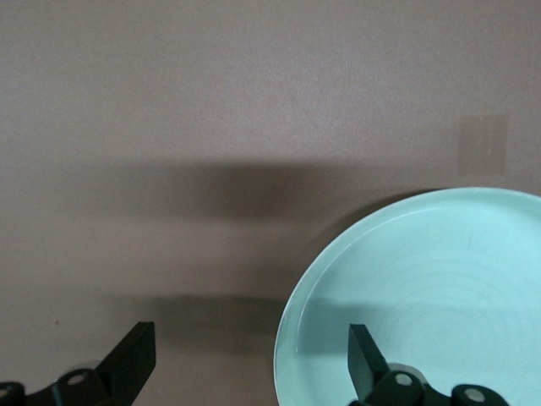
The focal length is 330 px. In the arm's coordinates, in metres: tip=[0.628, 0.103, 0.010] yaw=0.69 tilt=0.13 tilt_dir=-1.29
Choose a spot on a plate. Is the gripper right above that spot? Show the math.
Plate: pixel (438, 271)
Going straight down, the gripper lands at: (257, 306)
Error right in the image ≈ 0.099 m
Error up in the image ≈ 0.023 m
Image right, in the arm's axes = (cos(yaw), sin(yaw)) = (cos(0.69), sin(0.69)) = (0.771, 0.637)
Image up, in the arm's axes = (-sin(yaw), cos(yaw)) = (-0.637, 0.771)
Move = error right · image right + error up · image up = 0.099 · (0.771, 0.637) + 0.023 · (-0.637, 0.771) = (0.062, 0.081) m
Goal = tip + move = (0.628, 0.103) + (0.062, 0.081) = (0.690, 0.184) m
Length of the move = √(0.062² + 0.081²) = 0.102 m
Lined up (within 0.02 m)? 0.102 ≥ 0.02, so no
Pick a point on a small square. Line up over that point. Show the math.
Small square: pixel (483, 133)
Going straight down, the gripper lands at: (257, 306)
Error right in the image ≈ 0.118 m
Error up in the image ≈ 0.096 m
Image right, in the arm's axes = (cos(yaw), sin(yaw)) = (cos(0.69), sin(0.69)) = (0.771, 0.637)
Image up, in the arm's axes = (-sin(yaw), cos(yaw)) = (-0.637, 0.771)
Move = error right · image right + error up · image up = 0.118 · (0.771, 0.637) + 0.096 · (-0.637, 0.771) = (0.030, 0.149) m
Goal = tip + move = (0.628, 0.103) + (0.030, 0.149) = (0.658, 0.252) m
Length of the move = √(0.030² + 0.149²) = 0.152 m
Already lined up (within 0.02 m)? 0.152 ≥ 0.02, so no
